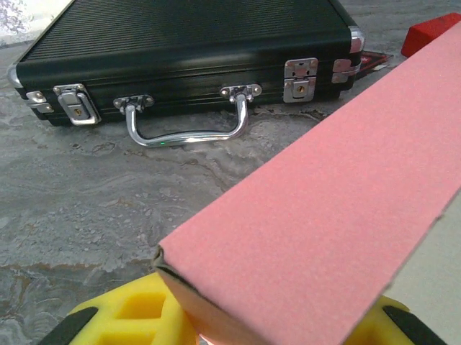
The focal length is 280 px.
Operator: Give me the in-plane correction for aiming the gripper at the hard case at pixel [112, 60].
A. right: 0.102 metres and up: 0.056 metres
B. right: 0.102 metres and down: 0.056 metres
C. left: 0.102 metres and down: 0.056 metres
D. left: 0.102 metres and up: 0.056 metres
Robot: D.
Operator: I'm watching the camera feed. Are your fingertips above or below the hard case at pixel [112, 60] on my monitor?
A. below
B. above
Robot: A.
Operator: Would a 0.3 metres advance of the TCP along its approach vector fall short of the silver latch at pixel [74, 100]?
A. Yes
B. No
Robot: B.
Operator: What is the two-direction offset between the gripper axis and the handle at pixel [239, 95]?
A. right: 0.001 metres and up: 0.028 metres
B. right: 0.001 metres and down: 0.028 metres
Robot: A.
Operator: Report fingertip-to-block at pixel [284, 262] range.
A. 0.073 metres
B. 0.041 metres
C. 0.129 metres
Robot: B.
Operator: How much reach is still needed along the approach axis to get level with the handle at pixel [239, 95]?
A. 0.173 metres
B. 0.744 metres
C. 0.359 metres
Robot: A.
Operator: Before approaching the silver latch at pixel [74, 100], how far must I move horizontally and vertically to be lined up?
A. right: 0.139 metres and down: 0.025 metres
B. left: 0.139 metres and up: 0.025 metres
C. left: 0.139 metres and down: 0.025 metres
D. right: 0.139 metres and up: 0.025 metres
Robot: B.
